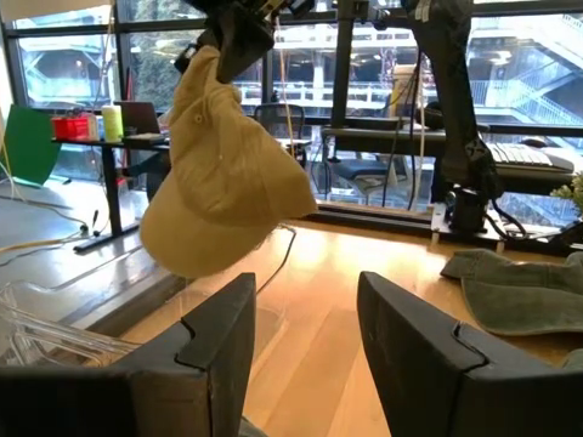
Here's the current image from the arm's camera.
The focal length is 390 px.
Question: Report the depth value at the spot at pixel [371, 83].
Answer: 2.97 meters

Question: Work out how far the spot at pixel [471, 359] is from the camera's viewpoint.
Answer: 0.06 meters

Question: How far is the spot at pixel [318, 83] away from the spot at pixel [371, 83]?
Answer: 0.60 meters

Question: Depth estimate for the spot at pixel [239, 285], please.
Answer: 0.09 meters

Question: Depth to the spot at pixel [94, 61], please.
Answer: 3.82 meters

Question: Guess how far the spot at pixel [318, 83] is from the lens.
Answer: 3.42 meters

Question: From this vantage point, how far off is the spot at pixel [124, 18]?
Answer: 3.61 meters

